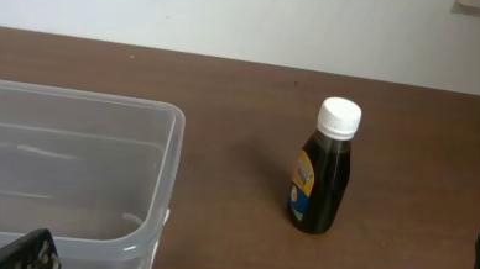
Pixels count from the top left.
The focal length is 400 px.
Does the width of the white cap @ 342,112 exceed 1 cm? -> yes
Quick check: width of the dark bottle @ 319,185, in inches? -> 1.6 in
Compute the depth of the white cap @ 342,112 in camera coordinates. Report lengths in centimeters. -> 29.4 cm
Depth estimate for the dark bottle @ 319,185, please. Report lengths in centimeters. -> 31.3 cm
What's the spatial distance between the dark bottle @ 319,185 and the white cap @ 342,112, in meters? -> 0.062 m
